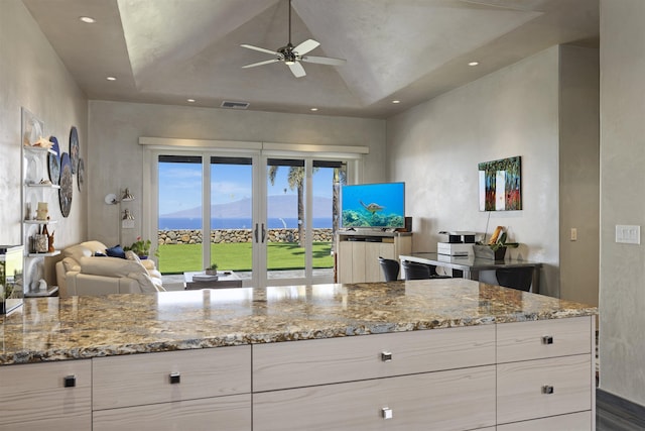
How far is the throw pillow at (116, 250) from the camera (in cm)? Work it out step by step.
Opposite edges: (105, 250), (125, 252)
Physical size ≈ 22.5 cm
Apparent size = √((125 - 105)² + (252 - 250)²) = 20 px
Focal length ≈ 490 px
Depth = focal length · physical size / apparent size = 490 · 22.5 / 20 = 551.2 cm
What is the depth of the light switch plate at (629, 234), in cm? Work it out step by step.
Opposite edges: (615, 234), (640, 234)
Physical size ≈ 15.9 cm
Apparent size = 640 - 615 = 25 px
Depth = focal length · physical size / apparent size = 490 · 15.9 / 25 = 311.6 cm
